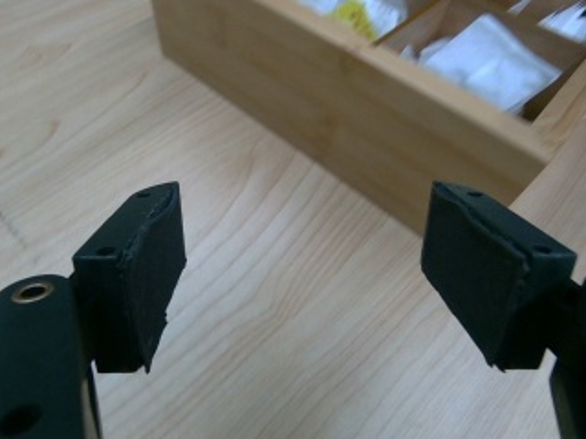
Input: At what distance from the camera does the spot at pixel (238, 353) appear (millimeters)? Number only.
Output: 166
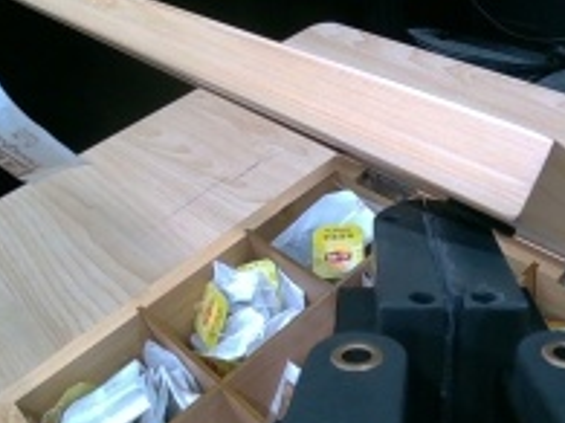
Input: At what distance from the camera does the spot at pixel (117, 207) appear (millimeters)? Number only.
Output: 532
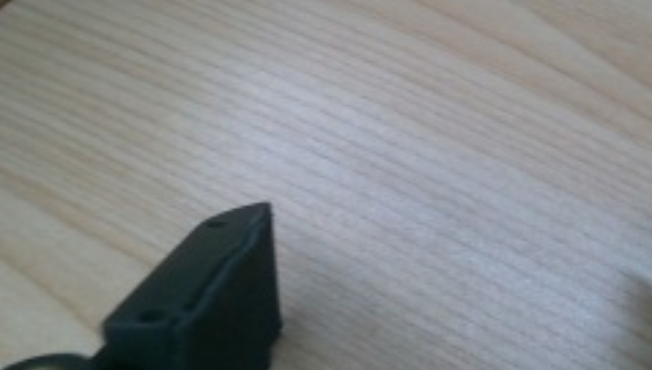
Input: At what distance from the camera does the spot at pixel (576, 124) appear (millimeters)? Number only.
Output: 119
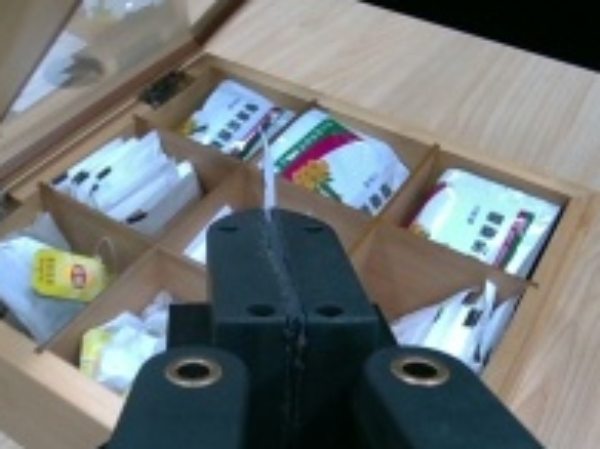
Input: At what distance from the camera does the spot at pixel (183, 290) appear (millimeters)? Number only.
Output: 284
